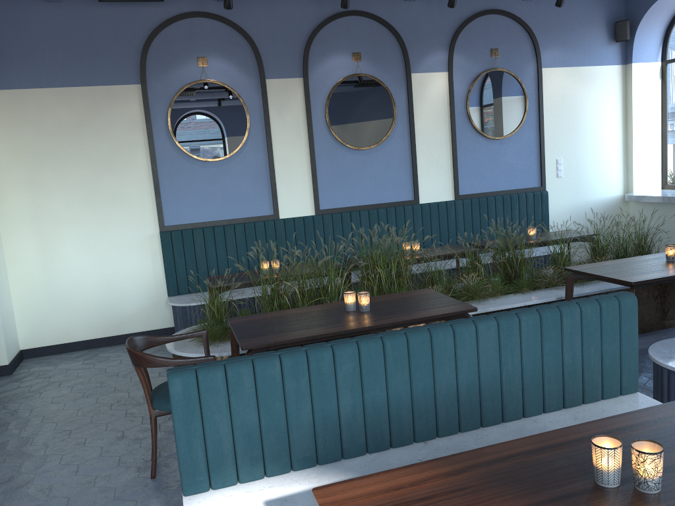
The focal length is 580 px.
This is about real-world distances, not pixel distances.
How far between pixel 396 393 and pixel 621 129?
675 cm

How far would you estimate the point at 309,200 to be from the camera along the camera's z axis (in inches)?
262

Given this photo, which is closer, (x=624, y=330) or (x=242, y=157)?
(x=624, y=330)

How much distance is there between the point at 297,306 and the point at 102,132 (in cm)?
301

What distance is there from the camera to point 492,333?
2.60 metres

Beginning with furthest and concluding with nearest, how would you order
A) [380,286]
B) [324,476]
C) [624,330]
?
[380,286]
[624,330]
[324,476]

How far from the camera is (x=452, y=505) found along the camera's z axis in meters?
1.57

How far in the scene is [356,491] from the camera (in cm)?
167

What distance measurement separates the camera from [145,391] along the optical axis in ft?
10.7

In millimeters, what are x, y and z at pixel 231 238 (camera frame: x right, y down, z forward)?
(-1154, -162, 6378)

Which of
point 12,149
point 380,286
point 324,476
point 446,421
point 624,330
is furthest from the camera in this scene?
point 12,149

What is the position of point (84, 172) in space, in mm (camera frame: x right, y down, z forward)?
(-2579, -815, 5949)

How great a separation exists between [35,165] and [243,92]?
2222mm

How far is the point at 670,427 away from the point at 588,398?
93cm

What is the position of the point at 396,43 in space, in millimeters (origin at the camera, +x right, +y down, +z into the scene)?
(681, -2422, 6745)

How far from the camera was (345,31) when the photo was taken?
6.56 metres

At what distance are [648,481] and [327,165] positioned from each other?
17.9 feet

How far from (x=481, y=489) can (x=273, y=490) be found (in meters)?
0.96

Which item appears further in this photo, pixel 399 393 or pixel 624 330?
pixel 624 330

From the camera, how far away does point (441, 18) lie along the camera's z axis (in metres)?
6.87

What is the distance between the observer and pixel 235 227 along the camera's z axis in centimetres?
638

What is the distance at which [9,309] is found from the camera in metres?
5.77

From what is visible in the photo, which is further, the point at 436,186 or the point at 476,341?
the point at 436,186
